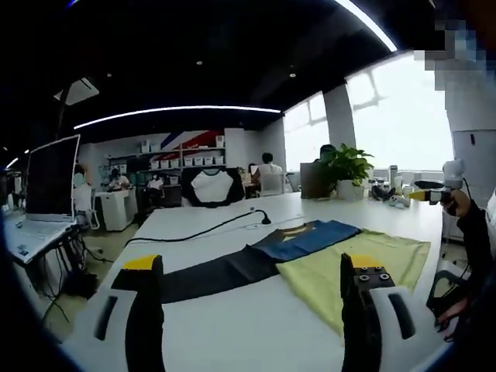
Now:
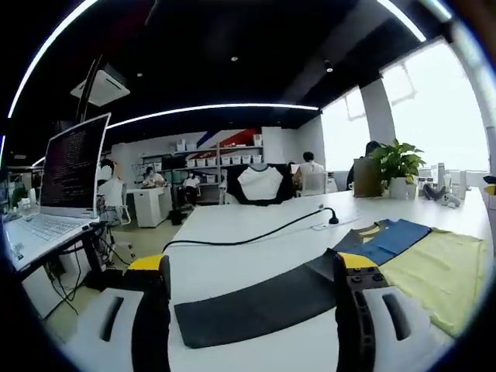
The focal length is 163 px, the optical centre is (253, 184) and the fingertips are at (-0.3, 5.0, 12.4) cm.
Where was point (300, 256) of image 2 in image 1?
[223, 250]
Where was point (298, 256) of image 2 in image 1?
[221, 250]
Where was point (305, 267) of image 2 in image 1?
[223, 259]
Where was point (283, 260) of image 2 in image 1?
[208, 253]
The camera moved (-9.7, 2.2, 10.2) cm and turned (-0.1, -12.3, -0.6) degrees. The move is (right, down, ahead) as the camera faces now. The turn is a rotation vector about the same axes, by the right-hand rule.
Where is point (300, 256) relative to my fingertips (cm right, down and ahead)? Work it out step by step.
Match in image 1: (223, 250)
Lens distortion: too large to triangulate
Estimated depth ≈ 32.8 cm
Right of the camera ≈ 10.5 cm
Down from the camera ≈ 16.0 cm
From the fingertips = (right, down, depth) - fingertips = (10.5, 16.0, 32.8) - (-0.3, 5.0, 12.4) = (10.8, 11.0, 20.4) cm
Between the fingers? no
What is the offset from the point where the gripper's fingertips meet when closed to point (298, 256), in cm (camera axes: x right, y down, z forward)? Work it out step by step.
Match in image 1: (221, 250)
Lens distortion: too large to triangulate
Estimated depth ≈ 32.8 cm
Right of the camera ≈ 10.1 cm
Down from the camera ≈ 16.0 cm
From the fingertips = (right, down, depth) - fingertips = (10.1, 16.0, 32.8) - (-0.3, 5.0, 12.4) = (10.4, 11.0, 20.4) cm
Between the fingers? no
